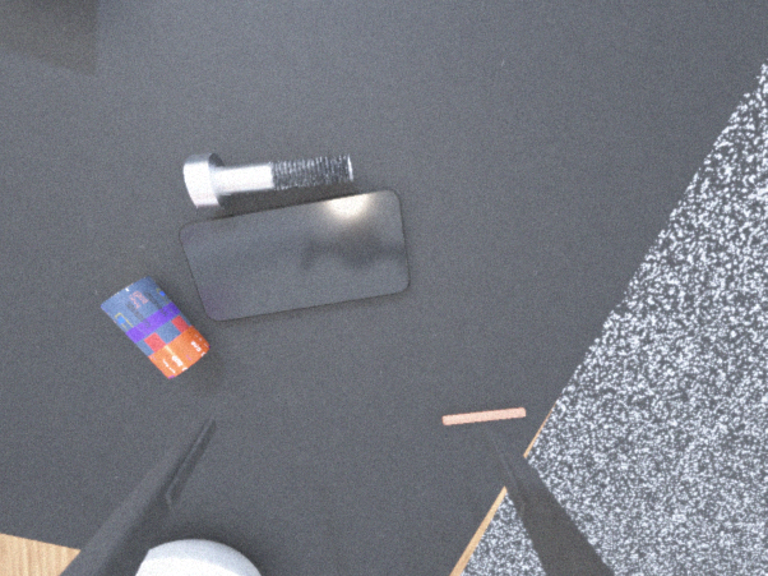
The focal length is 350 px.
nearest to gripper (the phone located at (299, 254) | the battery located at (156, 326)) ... the phone
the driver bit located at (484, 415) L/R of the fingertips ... right
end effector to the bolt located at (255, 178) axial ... 3.9 in
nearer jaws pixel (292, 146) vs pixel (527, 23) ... pixel (292, 146)
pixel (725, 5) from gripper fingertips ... 11.4 in
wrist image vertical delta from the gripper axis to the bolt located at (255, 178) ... up 3.4 in
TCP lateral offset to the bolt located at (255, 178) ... left 2.1 in
